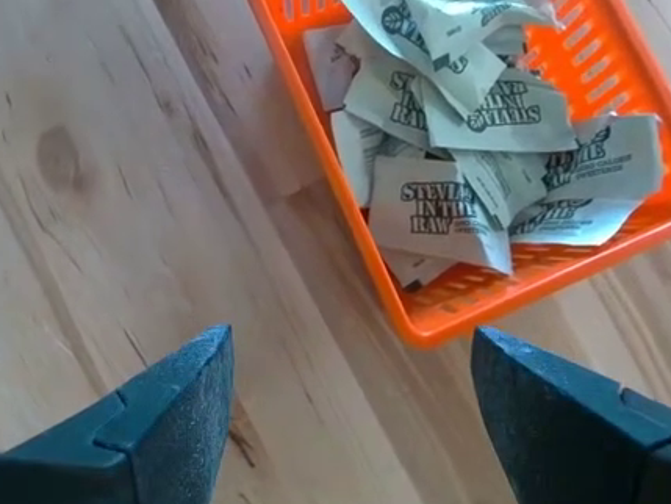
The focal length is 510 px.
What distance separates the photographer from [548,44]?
198mm

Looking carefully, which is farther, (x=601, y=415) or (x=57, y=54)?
(x=57, y=54)

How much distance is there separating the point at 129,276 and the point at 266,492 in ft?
0.331

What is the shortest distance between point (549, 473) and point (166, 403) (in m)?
0.059

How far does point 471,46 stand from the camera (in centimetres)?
17.6

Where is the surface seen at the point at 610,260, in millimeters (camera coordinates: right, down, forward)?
(84, 3, 158)

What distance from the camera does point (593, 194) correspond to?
0.180m

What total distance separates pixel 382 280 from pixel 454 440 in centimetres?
9.0

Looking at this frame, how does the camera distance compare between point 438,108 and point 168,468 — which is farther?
point 438,108

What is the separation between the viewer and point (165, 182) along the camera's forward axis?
20.9cm

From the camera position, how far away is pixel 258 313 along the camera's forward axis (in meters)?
0.204

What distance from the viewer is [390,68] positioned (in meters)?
0.182

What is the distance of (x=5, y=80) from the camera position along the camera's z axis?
20.9cm

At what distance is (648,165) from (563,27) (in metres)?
0.060

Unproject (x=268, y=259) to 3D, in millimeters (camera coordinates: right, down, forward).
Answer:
(-28, 3, 207)

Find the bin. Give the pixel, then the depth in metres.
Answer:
(460, 313), 0.155 metres

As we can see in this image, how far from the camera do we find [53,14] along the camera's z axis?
0.215 m

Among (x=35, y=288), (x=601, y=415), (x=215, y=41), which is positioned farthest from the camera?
(x=215, y=41)
